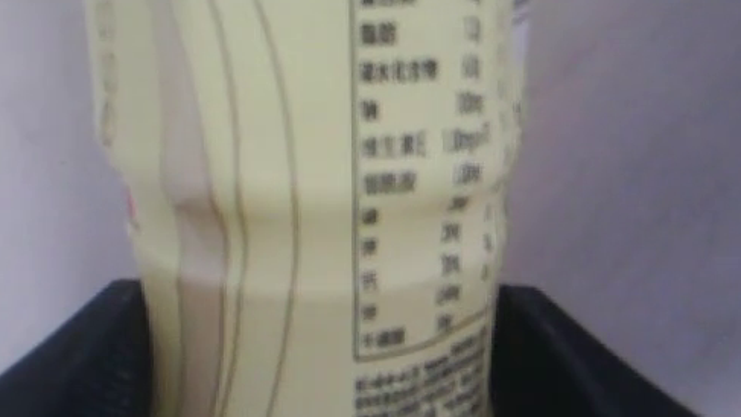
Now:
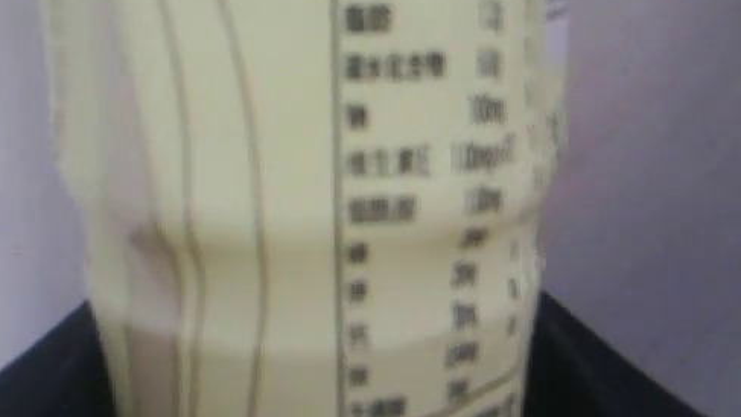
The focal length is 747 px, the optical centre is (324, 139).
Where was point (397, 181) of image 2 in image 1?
[401, 160]
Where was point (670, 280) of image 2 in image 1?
[645, 242]
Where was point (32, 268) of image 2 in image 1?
[76, 237]
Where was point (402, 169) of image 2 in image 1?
[405, 151]
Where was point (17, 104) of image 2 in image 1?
[61, 91]
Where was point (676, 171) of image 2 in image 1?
[650, 145]
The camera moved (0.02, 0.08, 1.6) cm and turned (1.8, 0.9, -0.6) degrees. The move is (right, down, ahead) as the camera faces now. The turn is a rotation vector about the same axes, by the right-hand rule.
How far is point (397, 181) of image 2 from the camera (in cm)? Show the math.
In image 1: (401, 160)
Lens distortion: small
Without the rotation = (401, 160) rotated by (-1.8, -0.9, 0.6) degrees = (389, 184)
Shift in x = 389 - 397 = -8 px, too small to triangulate
Depth ≈ 7.2 cm
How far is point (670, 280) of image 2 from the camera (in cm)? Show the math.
In image 1: (645, 242)
Lens distortion: small
Without the rotation = (645, 242) rotated by (-1.8, -0.9, 0.6) degrees = (632, 269)
Shift in x = 632 - 670 = -38 px
Pixels from centre = 632 - 324 = 308 px
Depth = (focal length · move right - pixels from centre · move ahead) / shift = (747 · 0.02 - 308 · 1.6) / (-38) = (14.94 - 492.8) / (-38) = -477.86 / (-38) = 12.6 cm
